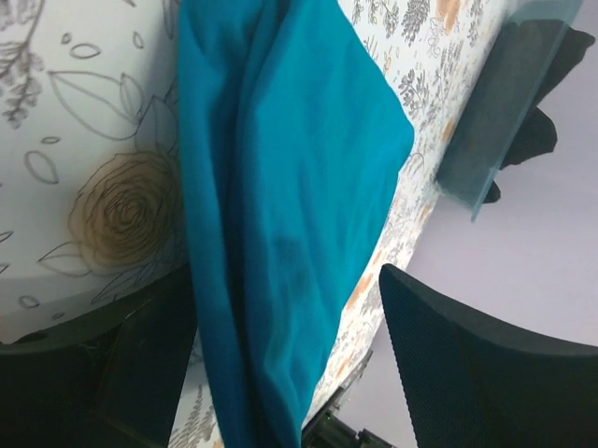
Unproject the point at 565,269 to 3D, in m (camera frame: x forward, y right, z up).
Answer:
(0.683, 0.518, -0.079)

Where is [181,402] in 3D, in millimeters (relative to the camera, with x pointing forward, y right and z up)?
(188, -57, -91)

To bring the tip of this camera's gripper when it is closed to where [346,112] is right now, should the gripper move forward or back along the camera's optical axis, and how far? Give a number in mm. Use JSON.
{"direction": "forward", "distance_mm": 23}

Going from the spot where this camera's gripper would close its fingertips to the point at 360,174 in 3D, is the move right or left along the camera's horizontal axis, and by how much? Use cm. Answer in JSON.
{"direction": "right", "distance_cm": 4.1}

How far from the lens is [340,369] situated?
1.943ft

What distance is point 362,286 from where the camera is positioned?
0.452m

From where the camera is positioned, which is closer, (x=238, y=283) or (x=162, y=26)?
(x=162, y=26)

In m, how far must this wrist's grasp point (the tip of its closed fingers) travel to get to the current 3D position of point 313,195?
0.036

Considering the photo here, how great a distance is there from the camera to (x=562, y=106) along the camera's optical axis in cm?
67.5

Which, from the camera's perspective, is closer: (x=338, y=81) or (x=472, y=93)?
(x=338, y=81)

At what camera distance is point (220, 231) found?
11.2 cm

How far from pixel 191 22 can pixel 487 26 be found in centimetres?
48.8

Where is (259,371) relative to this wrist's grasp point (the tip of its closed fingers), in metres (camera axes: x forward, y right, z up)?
(-0.029, -0.009, -0.030)

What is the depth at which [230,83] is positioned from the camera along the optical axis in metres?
0.107

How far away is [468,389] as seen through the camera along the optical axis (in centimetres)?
7.3

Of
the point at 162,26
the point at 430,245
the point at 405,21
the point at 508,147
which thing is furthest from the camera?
the point at 430,245

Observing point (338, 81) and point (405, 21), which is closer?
point (338, 81)

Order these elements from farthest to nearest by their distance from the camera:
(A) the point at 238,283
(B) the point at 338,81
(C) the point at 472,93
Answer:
(C) the point at 472,93, (B) the point at 338,81, (A) the point at 238,283

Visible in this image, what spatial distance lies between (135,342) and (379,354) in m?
0.849

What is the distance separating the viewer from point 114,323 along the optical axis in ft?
0.276

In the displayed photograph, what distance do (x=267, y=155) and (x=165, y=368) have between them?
0.073 meters

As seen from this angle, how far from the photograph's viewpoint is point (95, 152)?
94 mm

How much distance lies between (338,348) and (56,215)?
45.6 centimetres

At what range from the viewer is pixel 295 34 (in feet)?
0.385

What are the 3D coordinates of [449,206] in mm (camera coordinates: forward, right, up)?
(763, 331, 43)

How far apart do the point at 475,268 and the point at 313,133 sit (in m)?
0.717

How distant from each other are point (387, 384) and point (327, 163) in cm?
81.9
